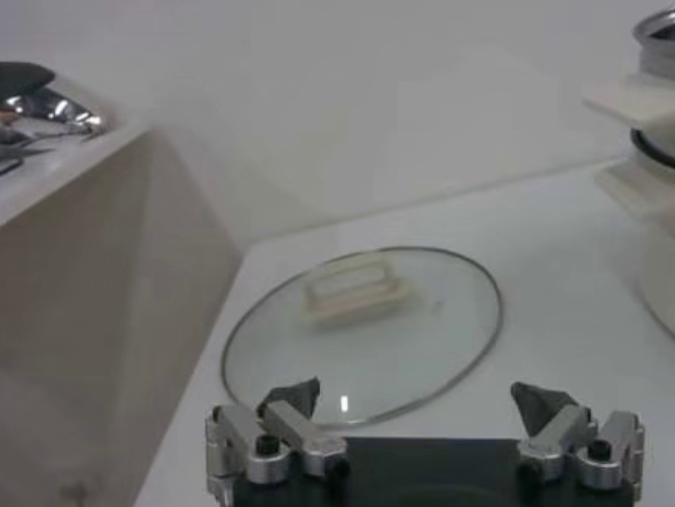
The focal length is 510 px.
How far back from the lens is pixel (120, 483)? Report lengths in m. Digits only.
0.998
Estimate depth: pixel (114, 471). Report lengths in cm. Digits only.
98.3
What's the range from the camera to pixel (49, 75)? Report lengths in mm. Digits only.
628
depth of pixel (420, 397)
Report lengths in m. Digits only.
0.388
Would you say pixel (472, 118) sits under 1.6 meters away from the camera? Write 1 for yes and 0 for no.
1
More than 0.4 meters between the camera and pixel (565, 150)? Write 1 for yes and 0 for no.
1
